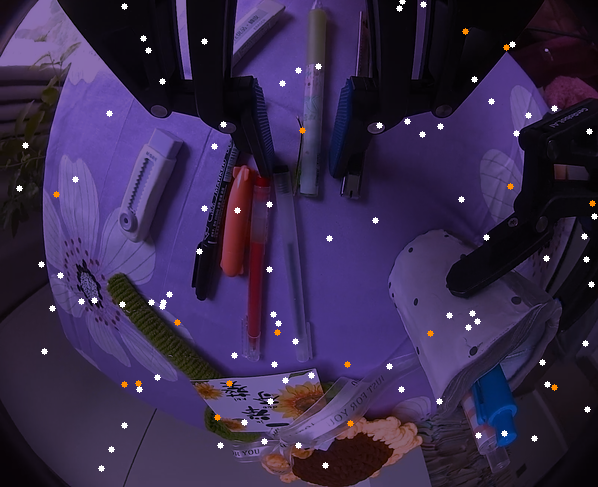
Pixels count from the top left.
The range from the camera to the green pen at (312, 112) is 111 millimeters.
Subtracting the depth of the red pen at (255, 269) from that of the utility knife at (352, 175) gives -22 millimeters.
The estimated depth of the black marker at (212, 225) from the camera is 128 millimeters.
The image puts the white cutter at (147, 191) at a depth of 117 millimeters.
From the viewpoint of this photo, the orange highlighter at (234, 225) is 126 millimeters away.
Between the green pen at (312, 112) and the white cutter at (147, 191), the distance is 107 millimeters.
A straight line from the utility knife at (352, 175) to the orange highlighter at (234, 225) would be 70 millimeters long.
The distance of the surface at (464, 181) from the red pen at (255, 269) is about 151 millimeters.
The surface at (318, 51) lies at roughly 101 millimeters from the camera.
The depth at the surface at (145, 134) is 119 millimeters.
